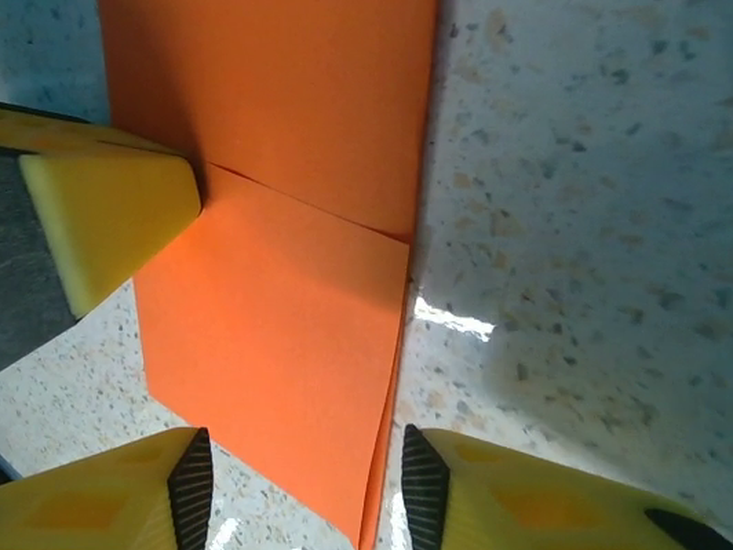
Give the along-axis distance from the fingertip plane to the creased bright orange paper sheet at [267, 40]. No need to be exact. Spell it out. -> forty-four millimetres
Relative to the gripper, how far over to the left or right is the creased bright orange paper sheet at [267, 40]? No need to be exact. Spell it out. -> eight millimetres left
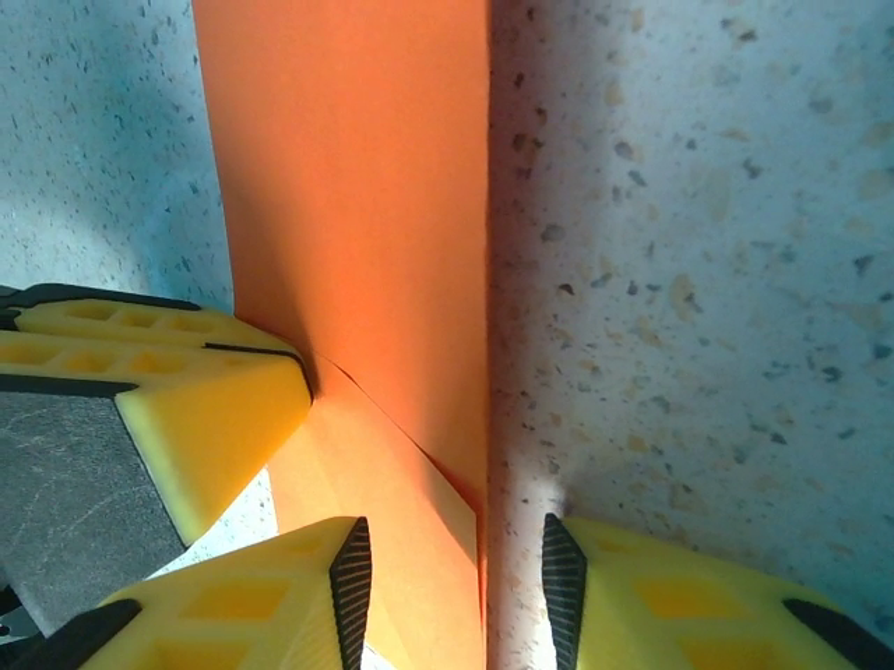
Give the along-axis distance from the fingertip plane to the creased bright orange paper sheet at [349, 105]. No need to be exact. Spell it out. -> thirty-three millimetres
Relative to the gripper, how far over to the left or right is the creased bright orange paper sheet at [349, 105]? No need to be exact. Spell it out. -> nineteen millimetres left
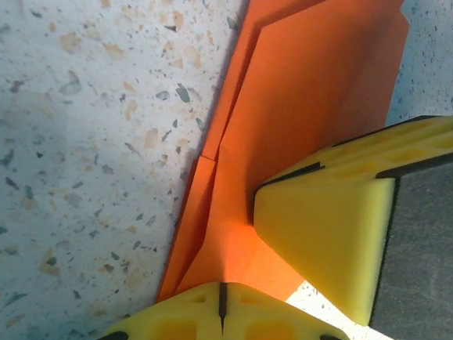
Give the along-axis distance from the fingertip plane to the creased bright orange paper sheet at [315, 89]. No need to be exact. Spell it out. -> forty-five millimetres
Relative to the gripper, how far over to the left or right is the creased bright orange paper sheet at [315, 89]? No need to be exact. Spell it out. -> thirty-two millimetres right
